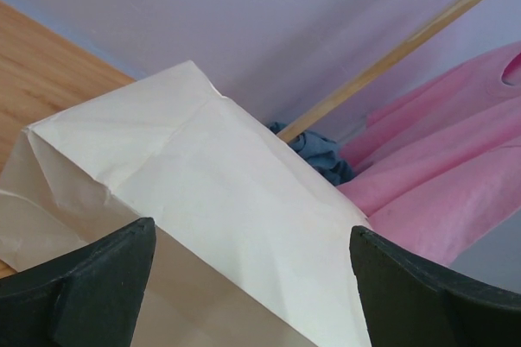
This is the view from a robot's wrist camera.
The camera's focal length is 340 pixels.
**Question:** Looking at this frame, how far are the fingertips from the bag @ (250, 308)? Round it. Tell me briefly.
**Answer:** I estimate 3 inches.

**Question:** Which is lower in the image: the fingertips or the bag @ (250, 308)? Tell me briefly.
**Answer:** The bag @ (250, 308) is lower in the image.

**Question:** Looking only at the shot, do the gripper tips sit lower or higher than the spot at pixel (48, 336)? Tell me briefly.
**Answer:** In the shot, the gripper tips appear higher than the spot at pixel (48, 336).

